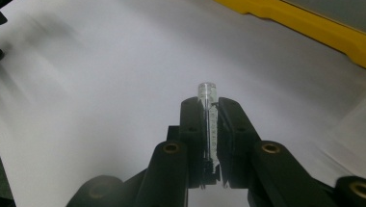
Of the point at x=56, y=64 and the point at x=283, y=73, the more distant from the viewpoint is the point at x=56, y=64.
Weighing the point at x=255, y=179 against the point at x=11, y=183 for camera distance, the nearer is the point at x=255, y=179.
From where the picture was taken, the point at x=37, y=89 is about 263 mm away.
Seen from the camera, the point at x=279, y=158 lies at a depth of 62 mm.
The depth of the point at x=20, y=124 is 245 mm.
